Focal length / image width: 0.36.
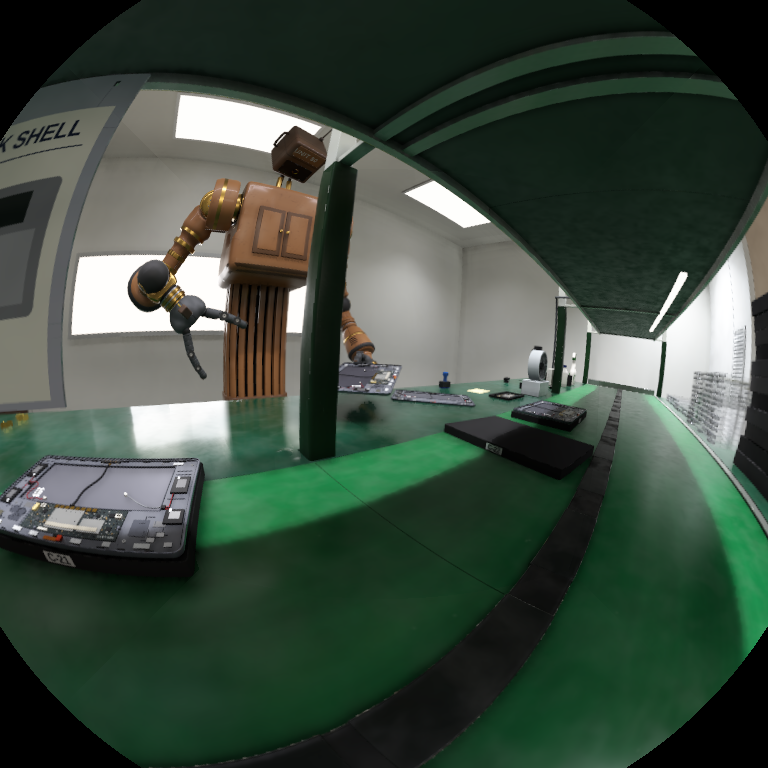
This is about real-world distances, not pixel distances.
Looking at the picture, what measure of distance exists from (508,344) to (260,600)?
4060mm

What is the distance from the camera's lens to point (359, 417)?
27.39 inches

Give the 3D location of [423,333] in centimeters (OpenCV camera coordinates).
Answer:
(55.5, -70.9, 377.4)

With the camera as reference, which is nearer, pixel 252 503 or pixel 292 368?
pixel 252 503

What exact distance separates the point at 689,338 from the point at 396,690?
12.704 ft

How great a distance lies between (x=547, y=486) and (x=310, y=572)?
0.35m

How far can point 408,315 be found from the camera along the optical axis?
3.54 meters

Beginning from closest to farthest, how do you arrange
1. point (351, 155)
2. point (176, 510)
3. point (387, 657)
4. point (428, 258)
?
point (387, 657), point (176, 510), point (351, 155), point (428, 258)

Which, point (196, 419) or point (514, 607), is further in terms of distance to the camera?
point (196, 419)

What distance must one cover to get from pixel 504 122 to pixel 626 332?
241.5 centimetres

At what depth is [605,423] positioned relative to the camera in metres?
0.72

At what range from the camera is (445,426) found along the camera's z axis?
61.0 cm

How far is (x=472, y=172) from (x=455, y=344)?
4.07 metres

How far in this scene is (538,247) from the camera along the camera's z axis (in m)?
0.64

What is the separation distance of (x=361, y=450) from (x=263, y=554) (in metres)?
0.29

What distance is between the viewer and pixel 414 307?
3.59 meters

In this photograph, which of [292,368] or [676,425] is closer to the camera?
[676,425]

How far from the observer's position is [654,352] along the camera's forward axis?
2061 millimetres

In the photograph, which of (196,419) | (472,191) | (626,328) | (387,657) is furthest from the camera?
(626,328)

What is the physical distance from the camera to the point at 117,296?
141.6cm

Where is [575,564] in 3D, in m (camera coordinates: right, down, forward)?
(0.182, 0.171, 0.174)

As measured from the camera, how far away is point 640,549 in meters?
0.17

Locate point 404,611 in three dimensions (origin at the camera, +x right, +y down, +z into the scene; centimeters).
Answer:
(1.5, 17.2, 15.6)
